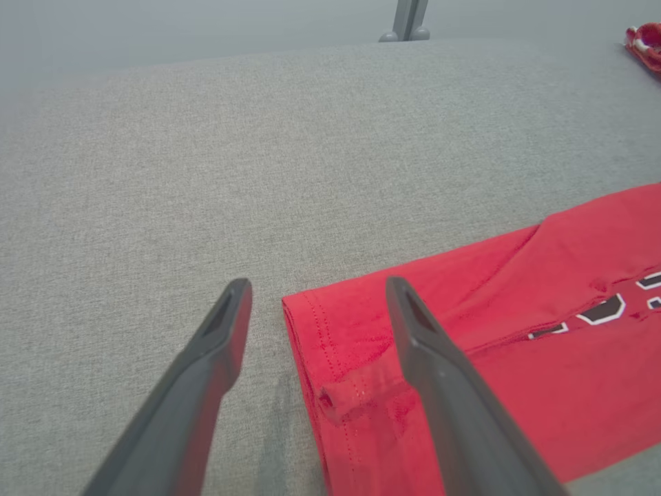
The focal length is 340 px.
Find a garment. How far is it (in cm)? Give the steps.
Position in the image: (606, 384)
Endpoints: (515, 232), (596, 470)
Span in pixels = √((596 − 515)² + (470 − 232)²) = 251 px
Actual span ≈ 13.9 cm
Distance from the camera = focal length × actual span ÷ span in pixels = 340 × 13.9 ÷ 251 = 18.8 cm
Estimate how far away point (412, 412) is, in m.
0.175
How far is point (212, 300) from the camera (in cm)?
21.0
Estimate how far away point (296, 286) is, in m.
0.216
